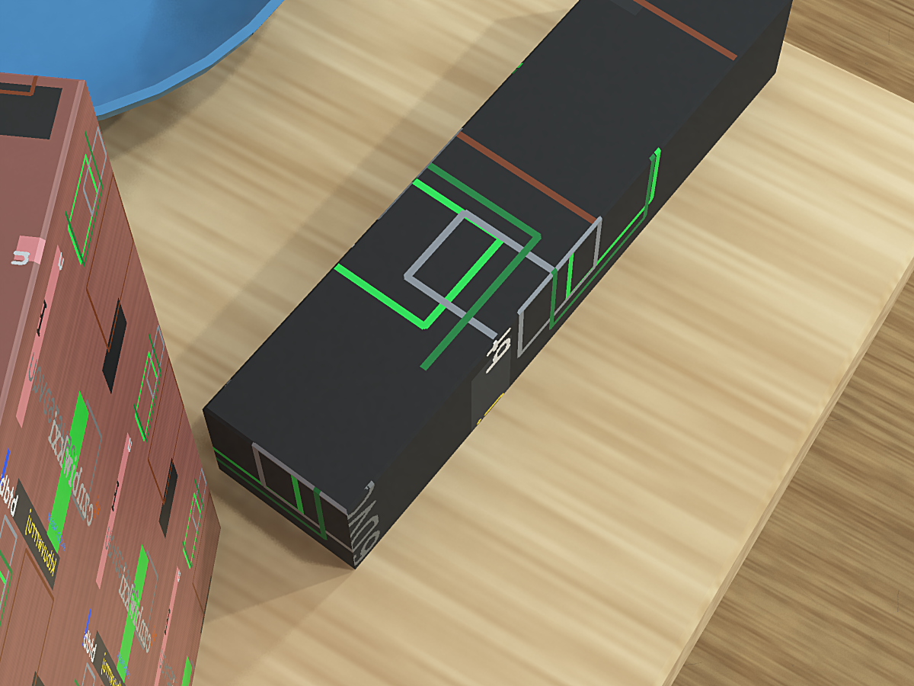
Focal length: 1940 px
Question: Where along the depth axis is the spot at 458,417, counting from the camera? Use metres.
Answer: Approximately 0.492 m.

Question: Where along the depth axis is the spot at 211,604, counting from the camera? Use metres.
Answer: Approximately 0.490 m.

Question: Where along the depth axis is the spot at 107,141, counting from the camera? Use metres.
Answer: Approximately 0.555 m.

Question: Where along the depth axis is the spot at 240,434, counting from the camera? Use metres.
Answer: Approximately 0.471 m.

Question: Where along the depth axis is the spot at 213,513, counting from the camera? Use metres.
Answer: Approximately 0.486 m.

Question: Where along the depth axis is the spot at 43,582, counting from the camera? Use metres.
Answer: Approximately 0.329 m.

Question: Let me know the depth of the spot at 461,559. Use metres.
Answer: Approximately 0.495 m.

